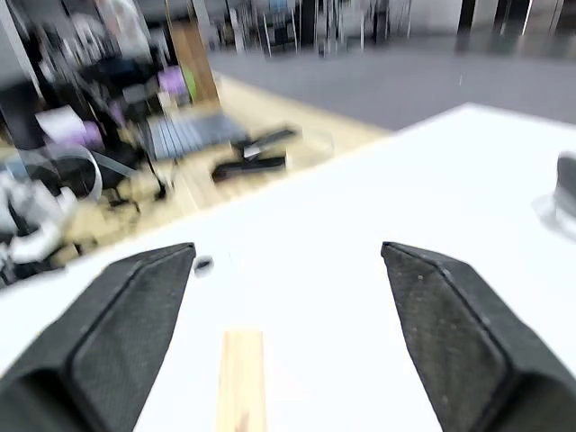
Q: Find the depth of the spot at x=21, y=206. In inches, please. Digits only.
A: 16.6
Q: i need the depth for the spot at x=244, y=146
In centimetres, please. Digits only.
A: 63.0
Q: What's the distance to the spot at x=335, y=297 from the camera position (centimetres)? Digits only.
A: 28.9
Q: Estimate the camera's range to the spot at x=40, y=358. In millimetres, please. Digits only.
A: 48
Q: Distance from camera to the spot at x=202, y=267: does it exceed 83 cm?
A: Nope
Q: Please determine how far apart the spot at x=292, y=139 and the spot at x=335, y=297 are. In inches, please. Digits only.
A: 17.9
